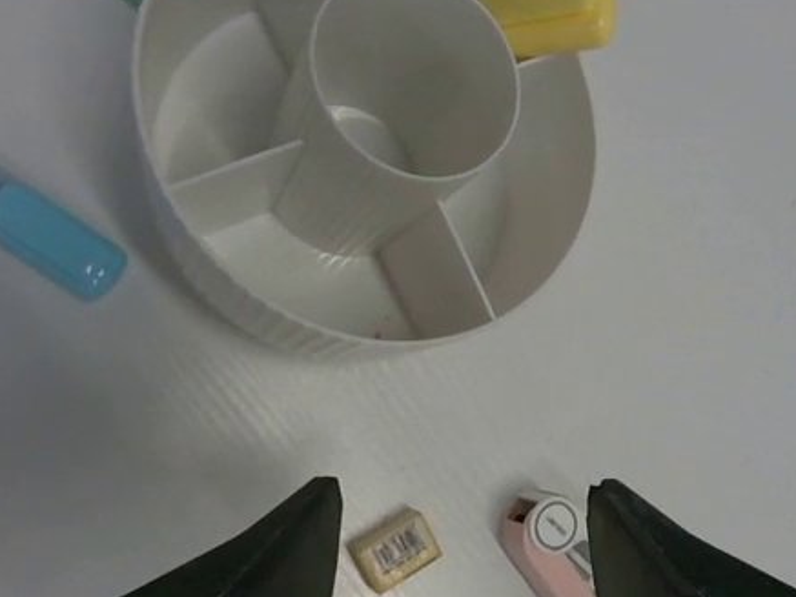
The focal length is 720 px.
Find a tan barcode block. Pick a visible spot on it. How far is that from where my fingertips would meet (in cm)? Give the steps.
Where the fingertips would meet: pixel (462, 495), depth ≈ 14.9 cm
Tan barcode block: pixel (399, 546), depth ≈ 29.7 cm
Ahead = object depth − fingertip depth = 29.7 − 14.9 = 14.8 cm
Right of the fingertips ≈ -2.9 cm
Down from the fingertips ≈ 4.3 cm
Distance = √(ahead² + right² + down²) = √(14.8² + (-2.9)² + 4.3²) = 15.7 cm
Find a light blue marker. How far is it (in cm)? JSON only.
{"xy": [28, 222], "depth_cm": 24.7}
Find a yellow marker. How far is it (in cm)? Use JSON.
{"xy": [554, 13], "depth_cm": 22.8}
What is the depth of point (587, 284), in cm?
35.4
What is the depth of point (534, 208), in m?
0.269
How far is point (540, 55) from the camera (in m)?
0.241
